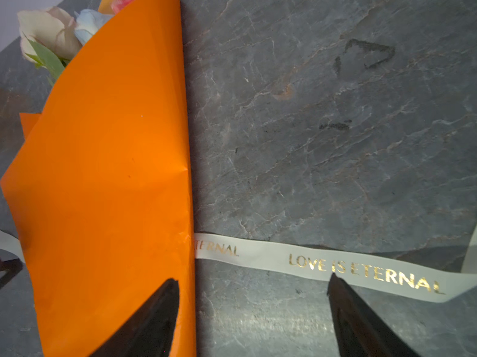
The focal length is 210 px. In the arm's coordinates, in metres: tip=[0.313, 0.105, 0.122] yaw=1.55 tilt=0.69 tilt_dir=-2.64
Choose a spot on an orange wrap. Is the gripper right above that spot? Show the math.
Orange wrap: at (97, 186)
Going straight down, the gripper lands at: (295, 242)
Gap right in the picture ~ -0.227 m
Gap up in the picture ~ 0.053 m
Picture right, in the arm's axes = (cos(yaw), sin(yaw)) = (cos(1.55), sin(1.55)) = (0.021, 1.000)
Picture up, in the arm's axes = (-sin(yaw), cos(yaw)) = (-1.000, 0.021)
Move = gap right * picture right + gap up * picture up = -0.227 * (0.021, 1.000) + 0.053 * (-1.000, 0.021) = (-0.058, -0.226) m
Target = tip + move = (0.313, 0.105) + (-0.058, -0.226) = (0.255, -0.121) m
Length of the move = sqrt((-0.058)**2 + (-0.226)**2) = 0.233 m
Lined up (within 0.02 m)? 0.233 >= 0.02, so no
